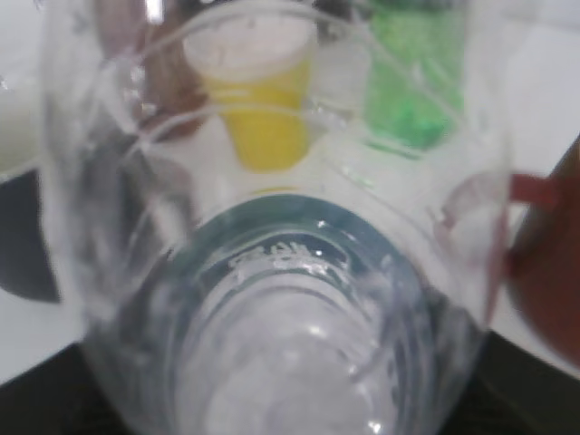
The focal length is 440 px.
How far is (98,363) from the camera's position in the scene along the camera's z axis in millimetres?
74

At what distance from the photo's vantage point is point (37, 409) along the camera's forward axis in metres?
0.061

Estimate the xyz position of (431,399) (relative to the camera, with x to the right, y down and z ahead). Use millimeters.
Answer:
(24, 34, 76)

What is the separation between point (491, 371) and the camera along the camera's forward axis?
0.226 feet

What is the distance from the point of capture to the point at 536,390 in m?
0.063

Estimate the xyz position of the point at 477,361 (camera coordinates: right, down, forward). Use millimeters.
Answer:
(30, 26, 73)

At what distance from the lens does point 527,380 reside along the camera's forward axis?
6.6 centimetres

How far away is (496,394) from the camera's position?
0.203ft

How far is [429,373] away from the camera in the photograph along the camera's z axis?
0.079 meters

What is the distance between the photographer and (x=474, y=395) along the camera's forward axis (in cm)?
6.2

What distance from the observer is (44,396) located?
0.211ft
